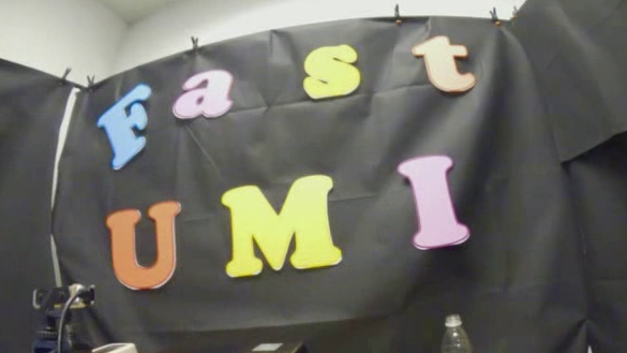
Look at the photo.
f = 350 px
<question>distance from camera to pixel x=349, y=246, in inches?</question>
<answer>Estimated at 37.3 inches.</answer>
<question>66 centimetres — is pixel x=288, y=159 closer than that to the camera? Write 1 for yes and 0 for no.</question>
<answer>0</answer>
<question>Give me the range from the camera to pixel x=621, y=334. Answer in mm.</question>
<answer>Roughly 532 millimetres from the viewpoint.</answer>
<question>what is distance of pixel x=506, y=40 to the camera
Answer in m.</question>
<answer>The camera is 1.130 metres from pixel x=506, y=40.</answer>
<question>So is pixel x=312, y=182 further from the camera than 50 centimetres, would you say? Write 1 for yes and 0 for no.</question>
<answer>1</answer>
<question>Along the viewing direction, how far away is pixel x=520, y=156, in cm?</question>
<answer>Around 95.2 centimetres.</answer>
